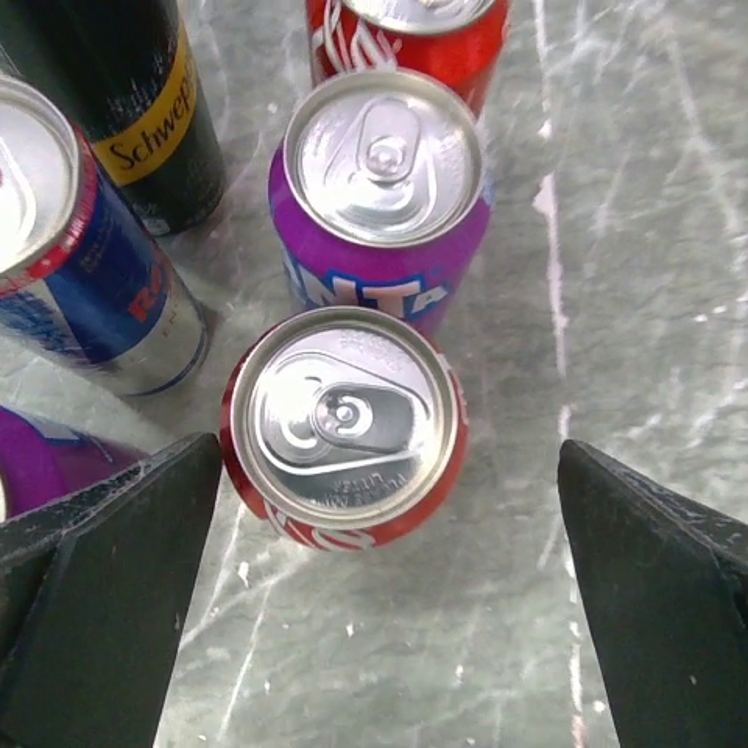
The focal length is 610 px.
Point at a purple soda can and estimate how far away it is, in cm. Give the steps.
Pixel: (381, 194)
Edge pixels: (270, 175), (489, 217)
Apparent size = √((489 - 270)² + (217 - 175)²) = 223 px
Real size ≈ 6.1 cm
Depth = focal length × real size / apparent size = 610 × 6.1 / 223 = 16.7 cm
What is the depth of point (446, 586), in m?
0.249
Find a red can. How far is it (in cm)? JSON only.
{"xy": [449, 39], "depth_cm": 17.3}
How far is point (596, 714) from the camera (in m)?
0.244
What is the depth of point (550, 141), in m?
0.296
